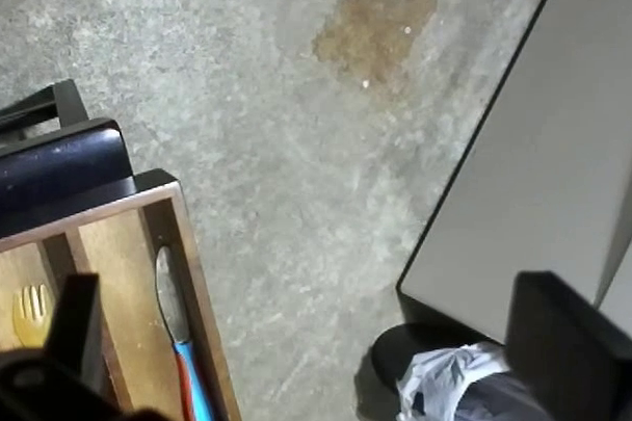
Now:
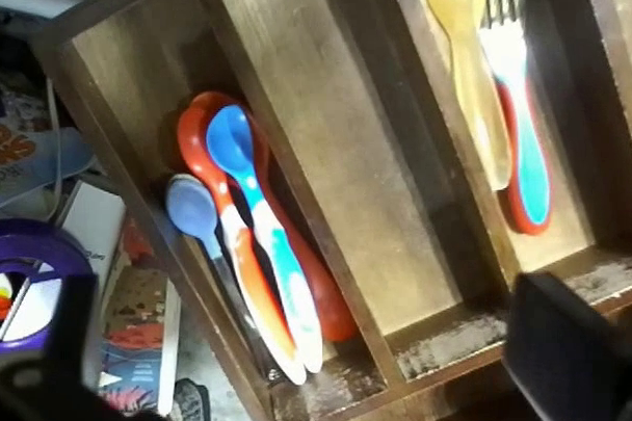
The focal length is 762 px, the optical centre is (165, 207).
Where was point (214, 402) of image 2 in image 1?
out of view
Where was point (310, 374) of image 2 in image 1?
out of view
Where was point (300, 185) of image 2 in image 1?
out of view
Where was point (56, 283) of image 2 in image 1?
out of view
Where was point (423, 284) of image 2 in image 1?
out of view
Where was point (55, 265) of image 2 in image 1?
out of view
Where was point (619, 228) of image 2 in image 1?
out of view
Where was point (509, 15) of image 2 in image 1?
hidden
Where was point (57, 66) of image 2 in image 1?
out of view
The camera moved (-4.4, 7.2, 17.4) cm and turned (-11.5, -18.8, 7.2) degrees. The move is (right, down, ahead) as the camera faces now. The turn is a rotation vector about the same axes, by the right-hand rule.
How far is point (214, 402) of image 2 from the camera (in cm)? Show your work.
In image 1: out of view, so can't triangulate
Depth ≈ 119.3 cm
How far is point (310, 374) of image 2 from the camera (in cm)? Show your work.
In image 1: out of view, so can't triangulate
Depth ≈ 41.6 cm
